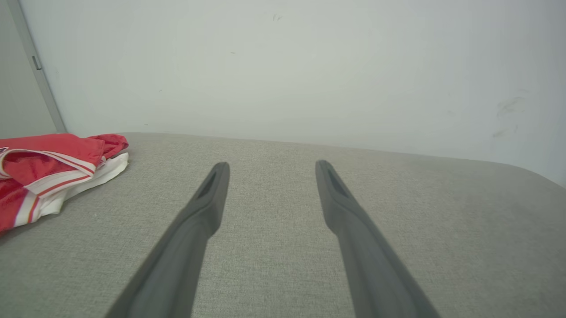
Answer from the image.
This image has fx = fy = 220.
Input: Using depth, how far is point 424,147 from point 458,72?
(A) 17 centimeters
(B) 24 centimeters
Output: (B)
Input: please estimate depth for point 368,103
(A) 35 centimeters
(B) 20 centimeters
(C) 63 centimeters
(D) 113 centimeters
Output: (C)
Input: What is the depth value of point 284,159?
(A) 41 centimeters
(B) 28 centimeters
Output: (A)
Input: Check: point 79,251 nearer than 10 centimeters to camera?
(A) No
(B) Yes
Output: (A)
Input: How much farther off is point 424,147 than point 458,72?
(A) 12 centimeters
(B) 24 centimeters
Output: (A)
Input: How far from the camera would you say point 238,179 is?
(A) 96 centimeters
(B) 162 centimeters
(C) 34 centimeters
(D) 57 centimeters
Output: (C)
